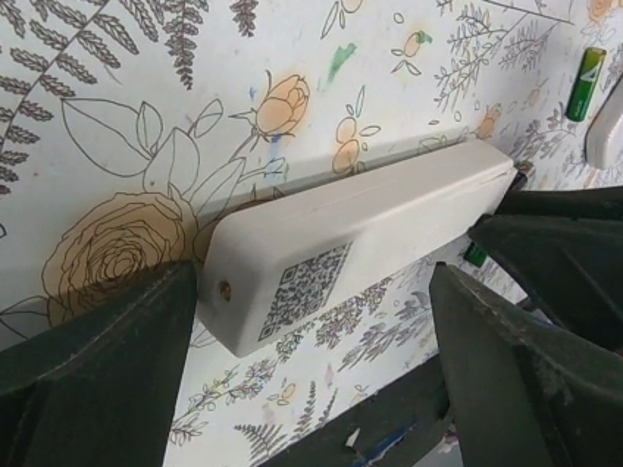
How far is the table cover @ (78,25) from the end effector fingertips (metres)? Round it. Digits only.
0.08
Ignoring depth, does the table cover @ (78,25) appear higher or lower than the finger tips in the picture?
higher
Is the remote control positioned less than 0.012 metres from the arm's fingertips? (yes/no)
no
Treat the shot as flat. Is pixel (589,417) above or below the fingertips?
below
